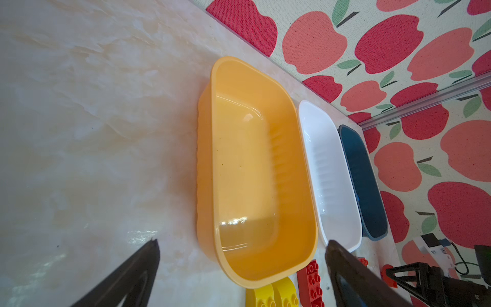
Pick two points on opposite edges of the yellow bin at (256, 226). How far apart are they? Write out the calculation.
Actual size ≈ 24.1 cm
Opposite edges: (232, 57), (264, 285)
Size in the image = √((264 − 232)² + (285 − 57)²) = 230 px
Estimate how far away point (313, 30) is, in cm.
40.7
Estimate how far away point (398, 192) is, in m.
0.677
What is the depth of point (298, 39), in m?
0.424
